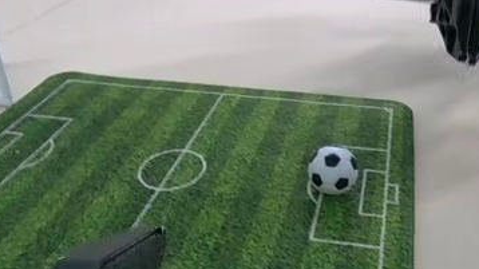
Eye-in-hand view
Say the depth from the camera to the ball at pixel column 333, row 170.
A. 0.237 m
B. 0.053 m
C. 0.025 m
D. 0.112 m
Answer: A. 0.237 m
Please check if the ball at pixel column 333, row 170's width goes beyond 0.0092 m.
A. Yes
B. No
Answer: A. Yes
